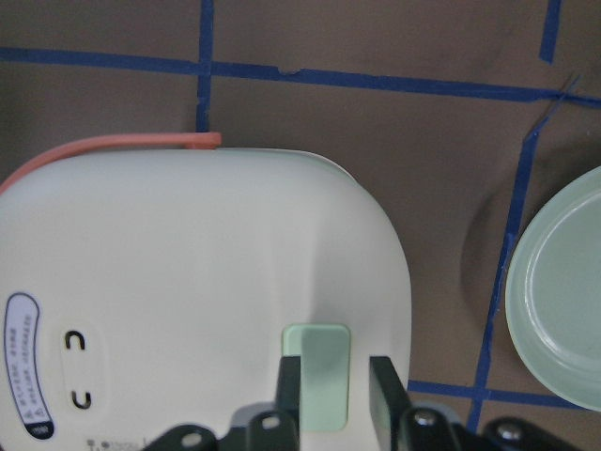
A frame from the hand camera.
- Need depth of the button located at (316, 377) from the camera. Use centimeters. Roughly is fine.
- The depth is 16cm.
